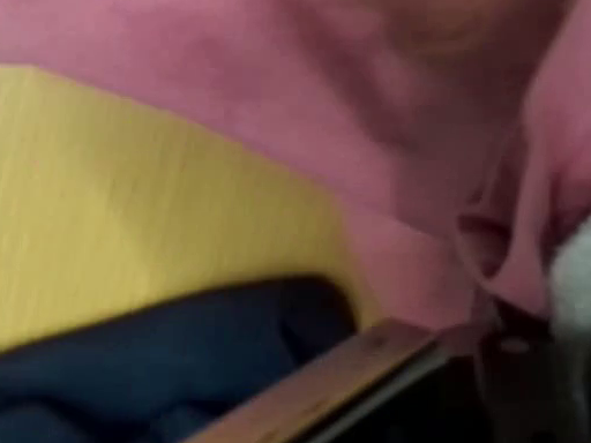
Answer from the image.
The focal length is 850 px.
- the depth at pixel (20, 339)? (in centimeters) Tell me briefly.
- Maybe 37.7 cm.
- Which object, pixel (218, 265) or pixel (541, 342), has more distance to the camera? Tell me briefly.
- Probably pixel (218, 265).
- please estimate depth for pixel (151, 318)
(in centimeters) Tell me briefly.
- It's roughly 36.5 cm from the lens.
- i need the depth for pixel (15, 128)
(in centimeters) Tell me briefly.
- Maybe 35.3 cm.
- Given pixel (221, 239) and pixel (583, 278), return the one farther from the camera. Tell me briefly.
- The farther one is pixel (221, 239).
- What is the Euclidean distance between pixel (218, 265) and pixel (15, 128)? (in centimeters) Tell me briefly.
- Straight line: 9.8 cm.
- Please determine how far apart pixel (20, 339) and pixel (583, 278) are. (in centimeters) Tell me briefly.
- It comes to 29.4 cm.
